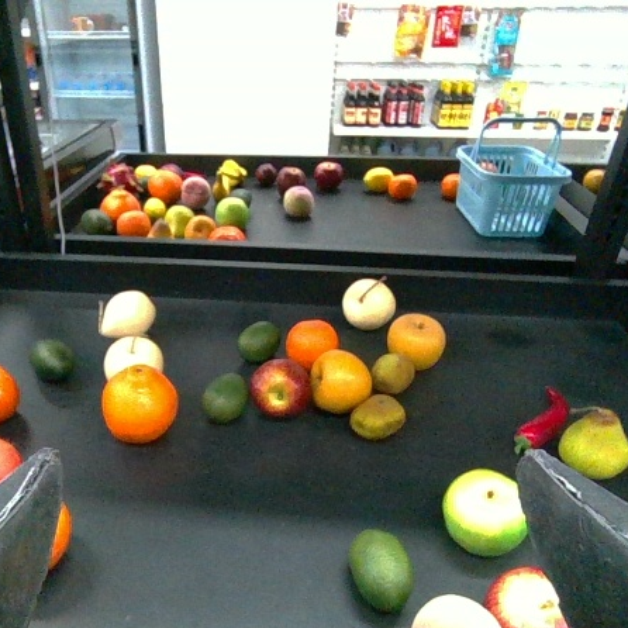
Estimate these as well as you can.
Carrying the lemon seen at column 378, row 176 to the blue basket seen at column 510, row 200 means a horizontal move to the right in the frame.
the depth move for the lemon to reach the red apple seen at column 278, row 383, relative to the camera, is closer
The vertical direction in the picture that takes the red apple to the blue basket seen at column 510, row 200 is up.
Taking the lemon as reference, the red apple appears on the left side in the photo.
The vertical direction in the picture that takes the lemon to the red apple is down.
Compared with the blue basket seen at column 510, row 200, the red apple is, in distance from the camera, closer.
